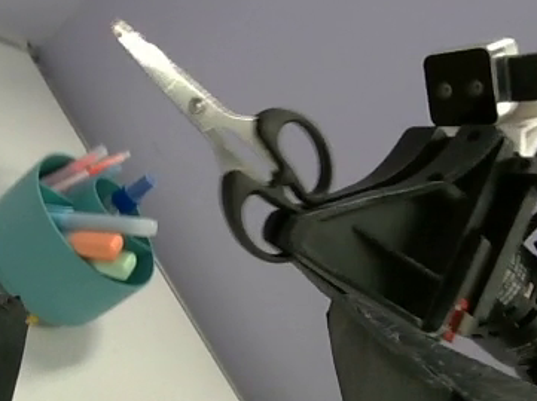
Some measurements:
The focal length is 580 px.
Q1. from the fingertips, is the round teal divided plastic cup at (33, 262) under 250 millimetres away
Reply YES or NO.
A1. NO

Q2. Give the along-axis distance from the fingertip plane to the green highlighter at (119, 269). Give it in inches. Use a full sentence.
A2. The axial distance from the jaws to the green highlighter at (119, 269) is 7.9 inches.

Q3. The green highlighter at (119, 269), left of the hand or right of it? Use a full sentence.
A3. With respect to the fingers, the green highlighter at (119, 269) is located on the left.

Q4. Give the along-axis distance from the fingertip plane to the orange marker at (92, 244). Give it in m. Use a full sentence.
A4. To be level with the orange marker at (92, 244), the gripper must still advance 0.212 metres.

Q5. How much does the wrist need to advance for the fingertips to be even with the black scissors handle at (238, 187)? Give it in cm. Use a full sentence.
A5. The black scissors handle at (238, 187) lies ahead of the gripper tips, along the gripper axis, by 6.7 centimetres.

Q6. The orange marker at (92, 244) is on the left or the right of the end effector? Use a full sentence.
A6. To center on the orange marker at (92, 244), the arm must translate left.

